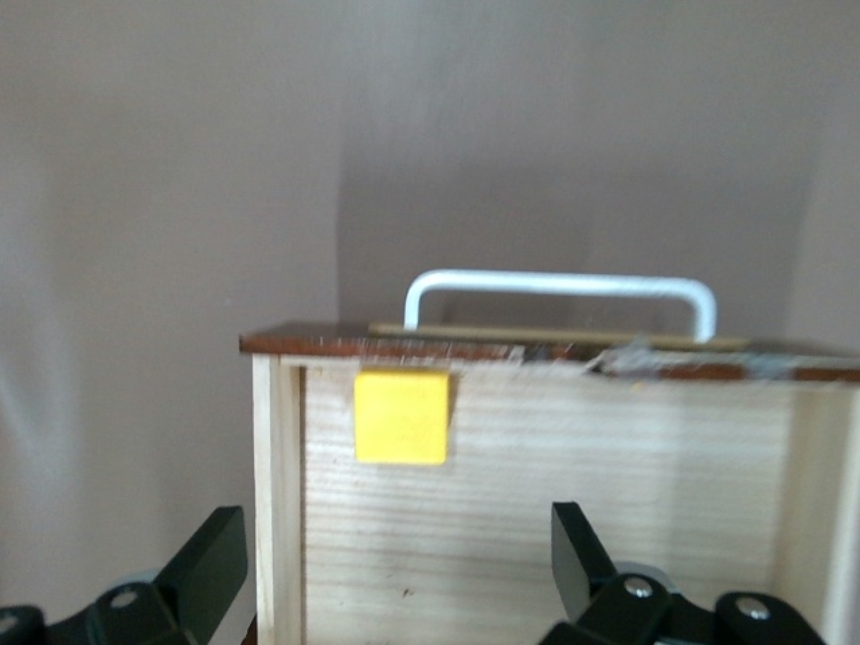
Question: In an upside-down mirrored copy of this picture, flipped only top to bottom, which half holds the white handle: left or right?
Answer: right

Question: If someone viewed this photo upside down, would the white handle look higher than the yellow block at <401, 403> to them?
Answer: no

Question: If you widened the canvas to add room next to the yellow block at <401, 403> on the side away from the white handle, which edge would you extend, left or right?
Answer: left

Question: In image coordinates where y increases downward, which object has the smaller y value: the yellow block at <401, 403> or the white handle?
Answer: the white handle

